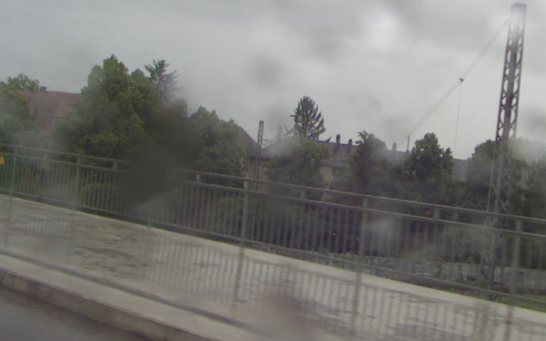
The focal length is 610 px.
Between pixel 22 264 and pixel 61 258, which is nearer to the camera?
pixel 22 264

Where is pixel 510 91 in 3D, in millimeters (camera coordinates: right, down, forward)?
(7346, -2359, 18258)

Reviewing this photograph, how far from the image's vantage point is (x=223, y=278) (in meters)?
7.81

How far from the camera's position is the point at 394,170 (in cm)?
6583

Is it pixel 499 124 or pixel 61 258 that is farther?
pixel 499 124

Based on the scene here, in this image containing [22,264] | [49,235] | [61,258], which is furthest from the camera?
[49,235]

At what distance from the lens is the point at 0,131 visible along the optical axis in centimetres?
6105

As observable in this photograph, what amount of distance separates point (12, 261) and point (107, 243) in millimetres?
2379

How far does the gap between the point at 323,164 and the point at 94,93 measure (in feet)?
92.5

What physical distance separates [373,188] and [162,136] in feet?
85.8

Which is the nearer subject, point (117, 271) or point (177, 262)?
point (117, 271)

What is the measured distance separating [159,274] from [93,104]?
65.6 m

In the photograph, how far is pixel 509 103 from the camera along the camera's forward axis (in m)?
18.3

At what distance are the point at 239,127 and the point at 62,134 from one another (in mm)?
20497

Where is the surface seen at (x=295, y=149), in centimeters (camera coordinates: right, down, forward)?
(286, -259, 7685)

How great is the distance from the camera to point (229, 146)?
76882 mm

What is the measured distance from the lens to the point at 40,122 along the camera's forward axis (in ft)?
266

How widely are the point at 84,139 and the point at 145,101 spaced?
8211 millimetres

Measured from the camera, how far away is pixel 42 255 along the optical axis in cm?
805

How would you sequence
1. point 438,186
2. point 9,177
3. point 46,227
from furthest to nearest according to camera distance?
1. point 438,186
2. point 9,177
3. point 46,227

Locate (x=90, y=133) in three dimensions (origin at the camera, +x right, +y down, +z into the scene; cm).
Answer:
(-1974, -383, 6977)

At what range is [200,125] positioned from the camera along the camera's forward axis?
74.8m

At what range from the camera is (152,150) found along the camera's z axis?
72.7 metres
